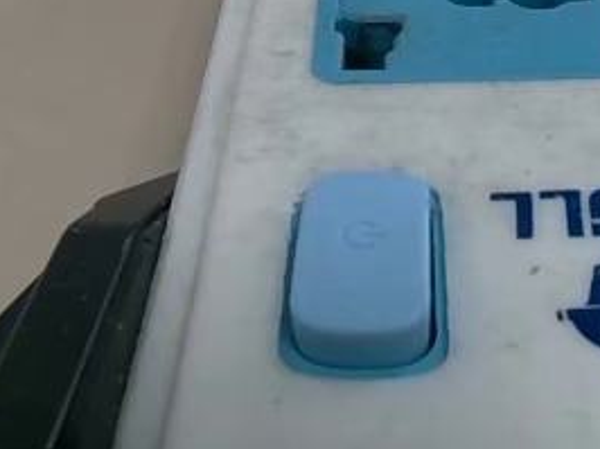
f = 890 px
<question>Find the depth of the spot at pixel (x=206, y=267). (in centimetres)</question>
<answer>Roughly 7.0 cm.</answer>
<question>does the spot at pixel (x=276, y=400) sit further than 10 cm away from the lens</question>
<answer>No.</answer>
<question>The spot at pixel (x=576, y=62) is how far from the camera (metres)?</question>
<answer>The spot at pixel (x=576, y=62) sits about 0.082 m away.</answer>
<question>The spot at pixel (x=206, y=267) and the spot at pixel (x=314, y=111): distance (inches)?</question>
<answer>approx 0.8 in</answer>
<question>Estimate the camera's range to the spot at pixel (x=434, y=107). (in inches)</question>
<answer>The camera is 3.1 in from the spot at pixel (x=434, y=107).</answer>
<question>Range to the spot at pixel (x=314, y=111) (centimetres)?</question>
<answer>That's 8.0 cm.</answer>
